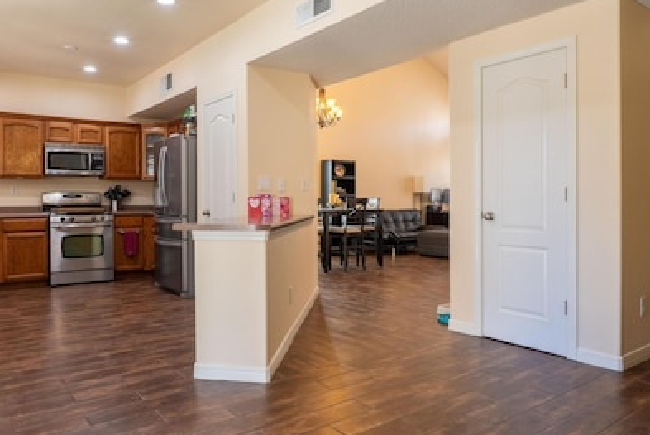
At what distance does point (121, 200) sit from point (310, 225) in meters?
3.63

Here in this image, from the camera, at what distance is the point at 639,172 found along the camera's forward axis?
347 cm

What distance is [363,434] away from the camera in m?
2.32

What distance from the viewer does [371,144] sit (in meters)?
10.5

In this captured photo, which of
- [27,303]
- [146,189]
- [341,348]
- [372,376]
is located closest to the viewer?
[372,376]

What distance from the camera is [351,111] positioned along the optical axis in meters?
10.2

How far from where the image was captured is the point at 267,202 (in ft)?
11.9

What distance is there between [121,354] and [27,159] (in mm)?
4089

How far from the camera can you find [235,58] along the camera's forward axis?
453 centimetres

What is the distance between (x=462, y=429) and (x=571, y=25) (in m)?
2.64

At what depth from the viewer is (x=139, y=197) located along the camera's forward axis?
7223 mm

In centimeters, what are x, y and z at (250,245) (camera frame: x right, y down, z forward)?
(-45, 17, 292)

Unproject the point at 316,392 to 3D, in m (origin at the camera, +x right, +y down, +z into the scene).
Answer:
(-0.06, 0.98, 2.79)

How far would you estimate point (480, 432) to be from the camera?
239 cm

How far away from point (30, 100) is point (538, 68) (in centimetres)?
609

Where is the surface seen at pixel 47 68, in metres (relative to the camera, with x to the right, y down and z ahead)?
(-3.57, -1.91, 5.94)

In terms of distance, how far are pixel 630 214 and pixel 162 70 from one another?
200 inches

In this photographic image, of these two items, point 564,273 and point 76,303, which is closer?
point 564,273

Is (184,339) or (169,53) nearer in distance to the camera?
(184,339)

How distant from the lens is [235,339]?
295 cm

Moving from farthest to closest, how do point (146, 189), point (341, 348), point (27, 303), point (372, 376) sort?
point (146, 189) → point (27, 303) → point (341, 348) → point (372, 376)

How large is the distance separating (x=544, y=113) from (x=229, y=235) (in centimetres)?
234

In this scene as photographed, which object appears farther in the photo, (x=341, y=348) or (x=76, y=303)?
(x=76, y=303)
